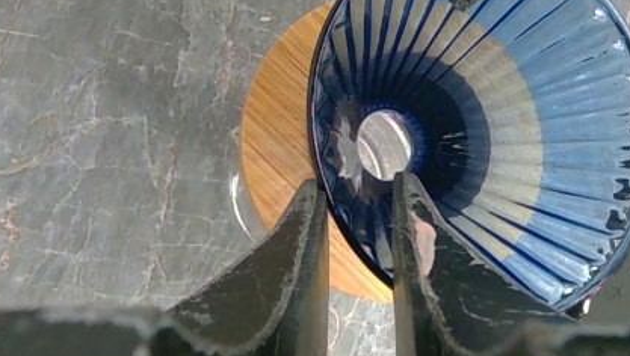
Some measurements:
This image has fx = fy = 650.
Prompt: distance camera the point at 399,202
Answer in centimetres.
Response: 12.5

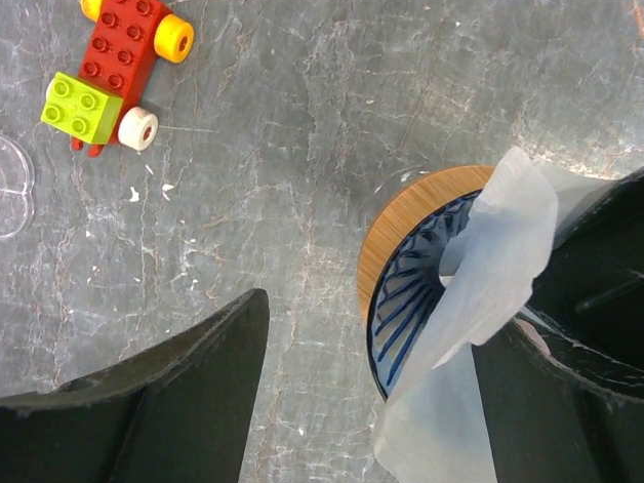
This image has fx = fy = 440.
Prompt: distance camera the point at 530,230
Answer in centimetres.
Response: 11.2

